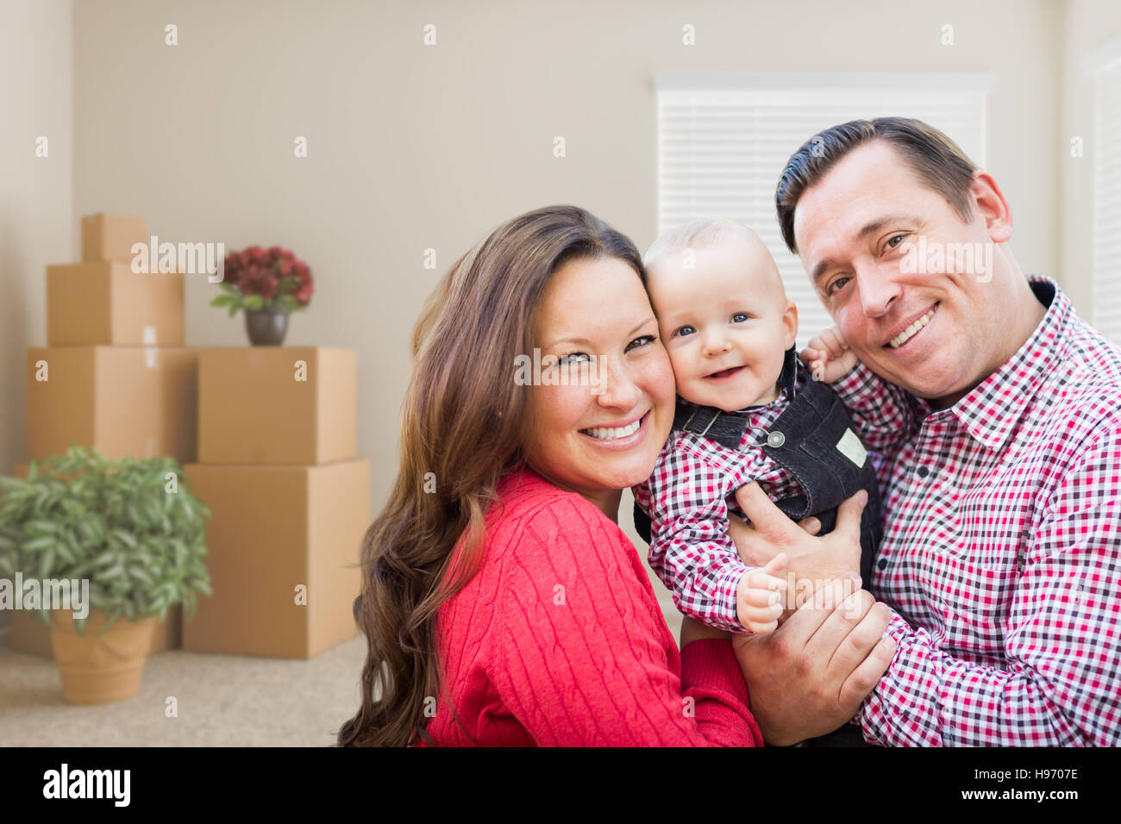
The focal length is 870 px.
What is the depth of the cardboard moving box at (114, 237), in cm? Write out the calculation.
Endpoints: (80, 237), (147, 237)
Real size ≈ 30.0 cm
Size in the image = 147 - 80 = 67 px
Depth = focal length × real size / size in the image = 870 × 30.0 / 67 = 389.6 cm
